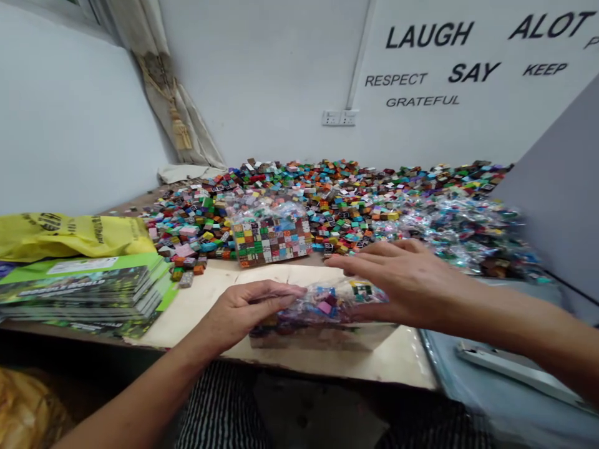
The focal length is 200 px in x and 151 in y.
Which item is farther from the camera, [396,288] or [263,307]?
[263,307]

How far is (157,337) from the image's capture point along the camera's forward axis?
315 millimetres

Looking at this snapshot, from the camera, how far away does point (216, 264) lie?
506mm

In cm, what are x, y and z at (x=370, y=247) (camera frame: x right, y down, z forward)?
(7.9, 3.5, 23.5)

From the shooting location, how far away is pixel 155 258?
1.360 ft

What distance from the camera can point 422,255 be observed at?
0.20m

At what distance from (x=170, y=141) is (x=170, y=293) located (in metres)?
1.18

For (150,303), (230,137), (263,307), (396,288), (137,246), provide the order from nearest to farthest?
1. (396,288)
2. (263,307)
3. (150,303)
4. (137,246)
5. (230,137)

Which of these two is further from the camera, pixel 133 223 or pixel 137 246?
pixel 133 223

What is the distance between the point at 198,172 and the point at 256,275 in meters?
1.05

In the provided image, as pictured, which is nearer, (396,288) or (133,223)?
(396,288)

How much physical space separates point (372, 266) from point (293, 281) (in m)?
0.32

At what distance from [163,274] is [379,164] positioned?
1241 mm

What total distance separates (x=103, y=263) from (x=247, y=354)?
390mm

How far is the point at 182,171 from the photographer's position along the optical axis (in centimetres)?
111.2

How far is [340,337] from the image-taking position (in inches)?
11.58

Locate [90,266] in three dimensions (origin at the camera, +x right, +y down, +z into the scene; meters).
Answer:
(-0.447, 0.120, 0.373)

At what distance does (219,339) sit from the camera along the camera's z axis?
0.591ft

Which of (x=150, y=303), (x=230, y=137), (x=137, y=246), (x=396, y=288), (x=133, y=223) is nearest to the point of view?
(x=396, y=288)

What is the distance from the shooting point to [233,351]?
314 millimetres

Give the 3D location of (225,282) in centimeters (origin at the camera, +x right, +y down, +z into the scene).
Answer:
(-17.6, 18.3, 45.0)

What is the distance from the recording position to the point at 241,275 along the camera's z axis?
18.79 inches

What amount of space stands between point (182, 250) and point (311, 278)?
13.69 inches
